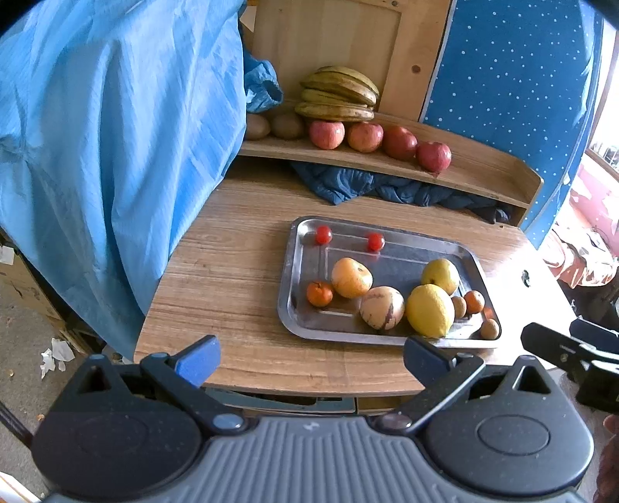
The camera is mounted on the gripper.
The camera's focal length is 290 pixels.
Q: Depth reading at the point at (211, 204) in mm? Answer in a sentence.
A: That's 429 mm.
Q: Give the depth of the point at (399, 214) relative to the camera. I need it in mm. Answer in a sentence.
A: It's about 495 mm away.
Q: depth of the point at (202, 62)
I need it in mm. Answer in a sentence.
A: It's 324 mm away.
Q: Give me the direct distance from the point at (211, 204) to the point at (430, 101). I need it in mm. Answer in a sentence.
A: It's about 474 mm.
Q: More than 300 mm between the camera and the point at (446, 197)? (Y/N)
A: Y
